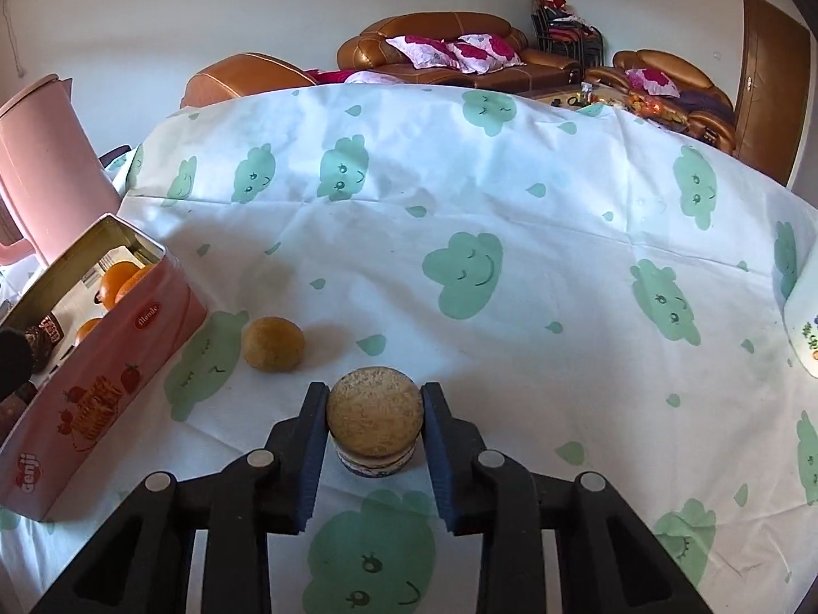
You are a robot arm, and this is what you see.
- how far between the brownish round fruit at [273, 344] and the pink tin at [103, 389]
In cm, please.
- 10 cm
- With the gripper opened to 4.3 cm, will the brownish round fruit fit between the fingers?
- Yes
